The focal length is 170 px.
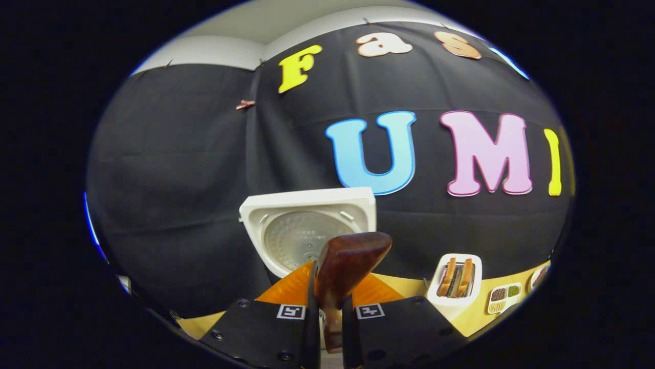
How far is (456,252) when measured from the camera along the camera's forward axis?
40.3 centimetres

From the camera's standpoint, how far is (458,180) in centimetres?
38.9

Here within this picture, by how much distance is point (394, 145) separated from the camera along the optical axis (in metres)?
0.48

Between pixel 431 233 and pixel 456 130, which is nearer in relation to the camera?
pixel 456 130

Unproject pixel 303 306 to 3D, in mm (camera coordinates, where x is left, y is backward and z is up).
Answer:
(13, -64, -70)

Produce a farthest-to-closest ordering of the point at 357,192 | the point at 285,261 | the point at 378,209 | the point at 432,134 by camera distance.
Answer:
the point at 378,209 → the point at 432,134 → the point at 285,261 → the point at 357,192

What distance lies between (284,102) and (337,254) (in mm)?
814

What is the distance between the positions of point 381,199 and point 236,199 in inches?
29.76

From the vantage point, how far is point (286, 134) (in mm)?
696

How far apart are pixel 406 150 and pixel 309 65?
634mm

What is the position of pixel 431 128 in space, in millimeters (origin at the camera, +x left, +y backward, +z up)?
(-321, -407, 214)

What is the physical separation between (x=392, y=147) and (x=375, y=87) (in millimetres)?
267

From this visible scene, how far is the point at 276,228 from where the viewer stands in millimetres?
281

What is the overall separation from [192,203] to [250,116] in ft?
2.06

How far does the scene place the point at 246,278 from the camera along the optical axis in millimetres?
805

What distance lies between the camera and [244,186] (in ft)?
2.82

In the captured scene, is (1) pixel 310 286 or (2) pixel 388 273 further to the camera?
(2) pixel 388 273

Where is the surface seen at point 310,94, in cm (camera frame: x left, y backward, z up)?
(7.9, -59.8, 46.2)

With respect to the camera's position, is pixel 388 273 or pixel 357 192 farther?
pixel 388 273

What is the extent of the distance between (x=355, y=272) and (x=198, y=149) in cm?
93.1

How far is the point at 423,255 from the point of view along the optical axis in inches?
18.28

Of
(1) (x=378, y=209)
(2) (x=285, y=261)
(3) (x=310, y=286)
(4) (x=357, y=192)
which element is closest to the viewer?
(3) (x=310, y=286)

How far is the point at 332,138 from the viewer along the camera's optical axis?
0.58 meters
